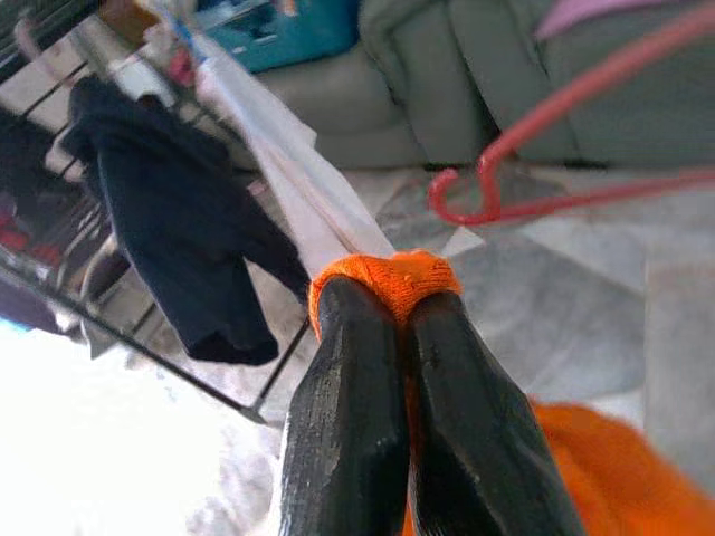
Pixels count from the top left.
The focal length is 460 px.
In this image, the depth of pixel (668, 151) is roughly 91.8 centimeters.
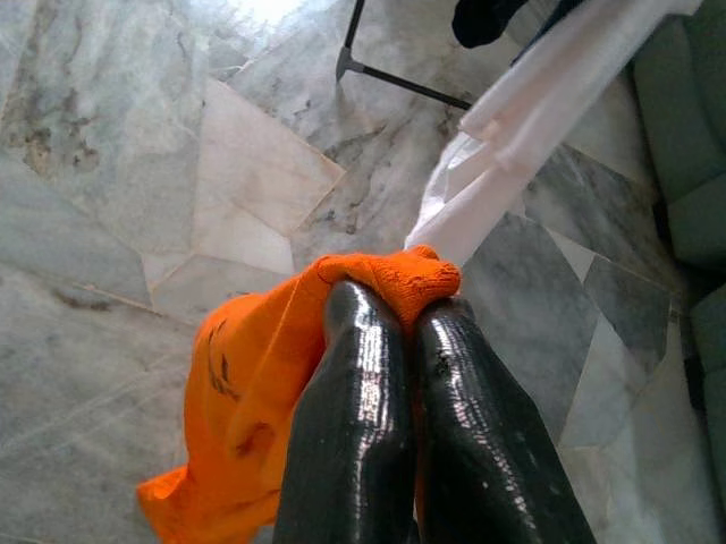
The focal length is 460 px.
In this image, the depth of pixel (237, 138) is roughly 86.0 centimeters.
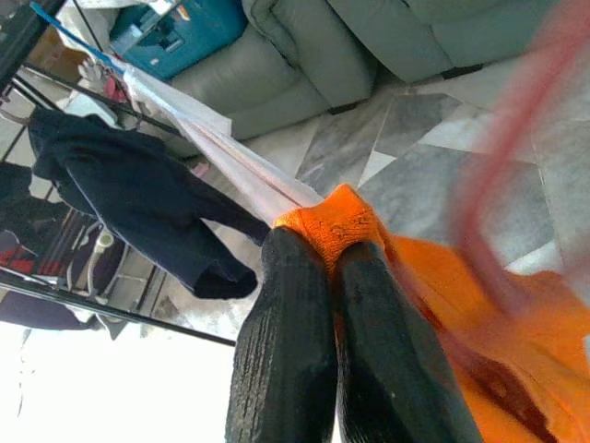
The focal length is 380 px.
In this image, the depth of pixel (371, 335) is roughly 6.0 centimeters.
